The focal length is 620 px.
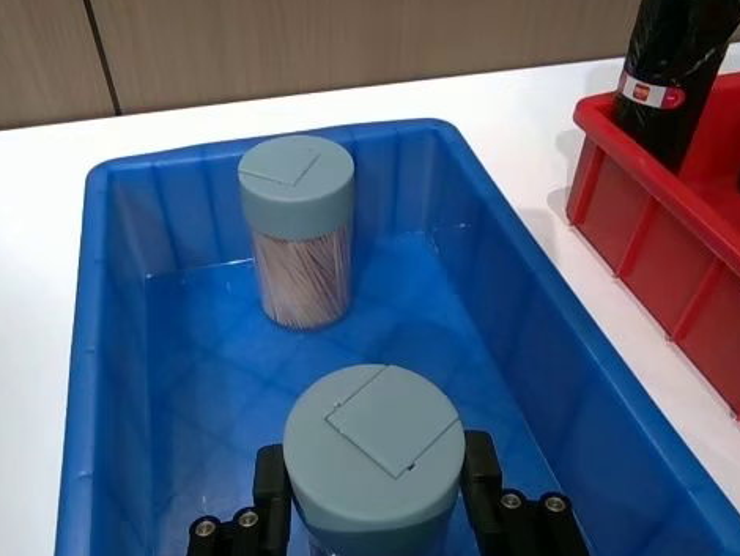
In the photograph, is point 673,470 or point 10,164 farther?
point 10,164

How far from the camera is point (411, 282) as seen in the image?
0.32m

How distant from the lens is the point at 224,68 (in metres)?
0.45

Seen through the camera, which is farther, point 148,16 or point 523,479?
point 148,16

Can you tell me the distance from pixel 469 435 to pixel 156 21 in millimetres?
371

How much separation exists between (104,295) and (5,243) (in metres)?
0.17

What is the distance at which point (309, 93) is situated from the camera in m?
0.49

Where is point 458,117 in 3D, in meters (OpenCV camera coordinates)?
(0.067, -0.121, 0.465)

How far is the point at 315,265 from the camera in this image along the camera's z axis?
0.27 metres

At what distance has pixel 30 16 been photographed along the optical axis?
0.39 meters

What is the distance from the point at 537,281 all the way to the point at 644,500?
0.08m

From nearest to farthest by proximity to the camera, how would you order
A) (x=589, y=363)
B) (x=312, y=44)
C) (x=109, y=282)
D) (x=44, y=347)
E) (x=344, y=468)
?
1. (x=344, y=468)
2. (x=589, y=363)
3. (x=109, y=282)
4. (x=44, y=347)
5. (x=312, y=44)

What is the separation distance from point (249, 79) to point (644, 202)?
30.0 cm

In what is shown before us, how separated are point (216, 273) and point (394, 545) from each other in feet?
0.64

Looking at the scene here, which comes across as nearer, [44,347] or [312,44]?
[44,347]

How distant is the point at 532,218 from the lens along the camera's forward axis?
1.245 ft

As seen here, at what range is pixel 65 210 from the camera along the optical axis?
0.37 metres

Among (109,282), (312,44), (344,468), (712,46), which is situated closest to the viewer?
(344,468)

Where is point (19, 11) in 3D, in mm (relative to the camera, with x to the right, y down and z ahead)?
(-228, -173, 388)

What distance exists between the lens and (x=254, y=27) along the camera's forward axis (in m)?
0.44

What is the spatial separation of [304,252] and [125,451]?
0.337 ft

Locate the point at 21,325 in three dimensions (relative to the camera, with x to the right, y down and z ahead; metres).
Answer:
(-0.173, 0.024, 0.302)

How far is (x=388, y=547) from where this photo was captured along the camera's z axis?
16.3 centimetres
